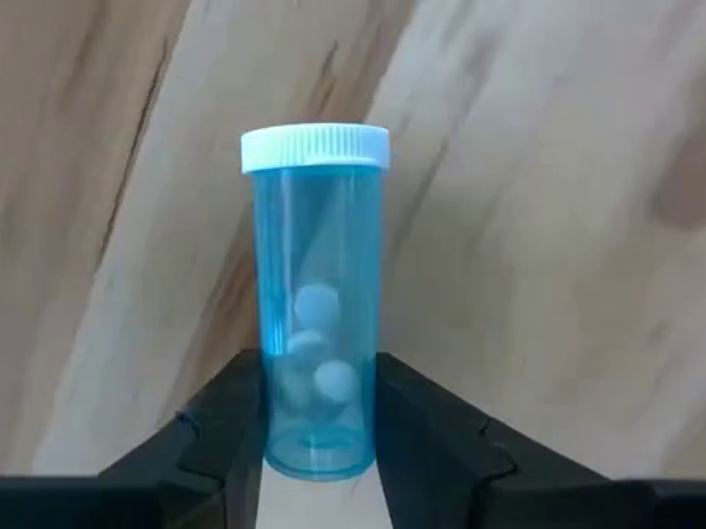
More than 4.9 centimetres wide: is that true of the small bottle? Nope
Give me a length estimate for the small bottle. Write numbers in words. Six centimetres
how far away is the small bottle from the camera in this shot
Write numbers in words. Nine centimetres
